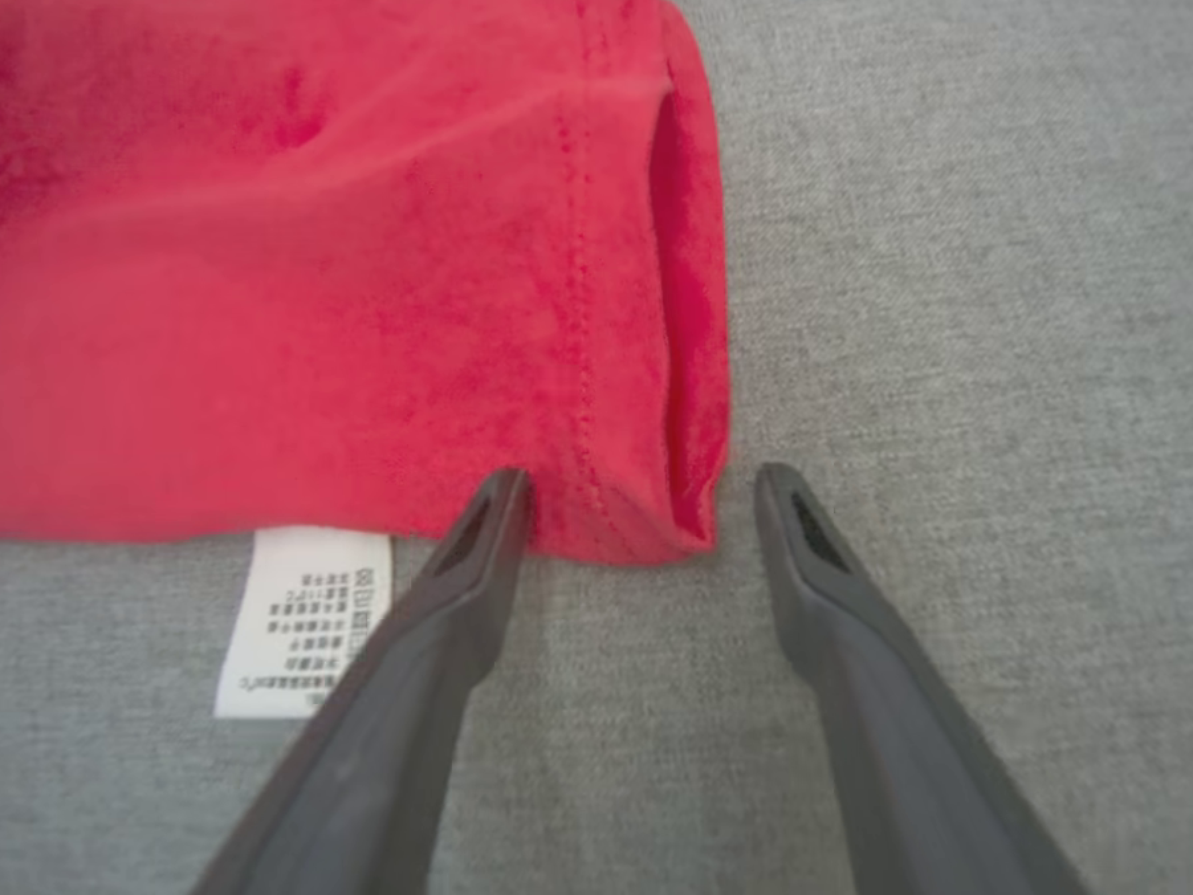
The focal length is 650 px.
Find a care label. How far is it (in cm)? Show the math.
Pixel: (305, 618)
Edges: (285, 717), (332, 529)
Size in pixels = sqrt((332 - 285)^2 + (717 - 529)^2) = 194 px
Real size: about 3.2 cm
Depth = focal length * real size / size in pixels = 650 * 3.2 / 194 = 10.7 cm
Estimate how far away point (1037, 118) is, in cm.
11.3
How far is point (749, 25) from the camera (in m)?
0.137
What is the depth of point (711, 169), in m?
0.116
